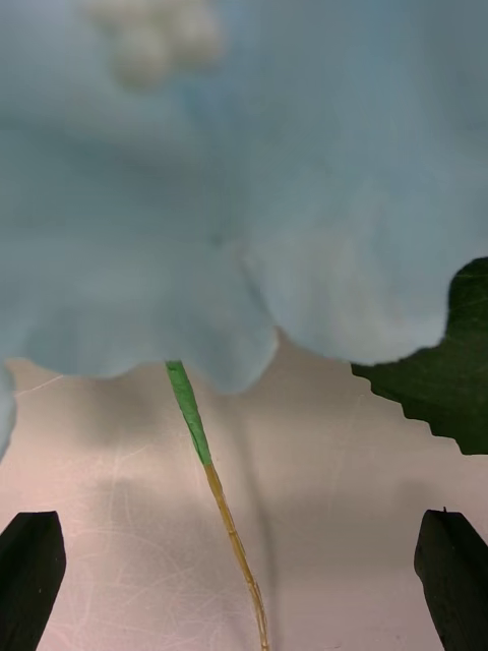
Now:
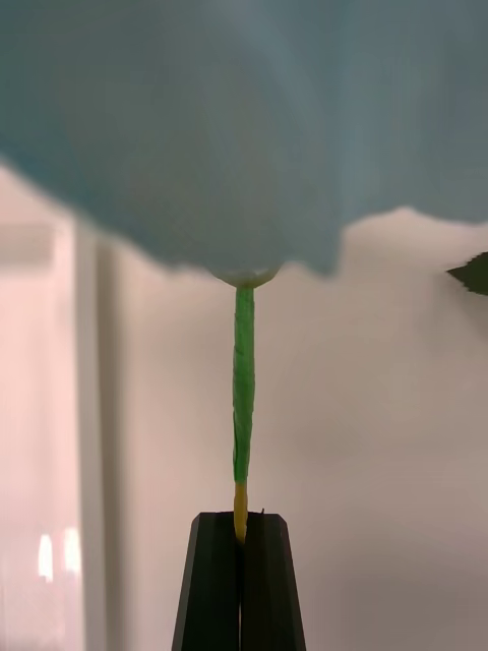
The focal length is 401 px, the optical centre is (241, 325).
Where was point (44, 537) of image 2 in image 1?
out of view
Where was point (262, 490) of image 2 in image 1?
out of view
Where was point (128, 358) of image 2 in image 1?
out of view
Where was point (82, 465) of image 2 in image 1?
out of view
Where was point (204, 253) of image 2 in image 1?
out of view
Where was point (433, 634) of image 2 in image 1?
out of view
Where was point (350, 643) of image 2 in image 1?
out of view
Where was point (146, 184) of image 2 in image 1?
out of view
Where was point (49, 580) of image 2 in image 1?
out of view
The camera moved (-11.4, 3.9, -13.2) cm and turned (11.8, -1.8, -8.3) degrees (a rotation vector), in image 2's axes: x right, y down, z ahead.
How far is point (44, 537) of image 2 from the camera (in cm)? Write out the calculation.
In image 1: out of view, so can't triangulate
Depth ≈ 25.7 cm
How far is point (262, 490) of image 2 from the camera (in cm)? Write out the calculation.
In image 1: out of view, so can't triangulate
Depth ≈ 25.5 cm
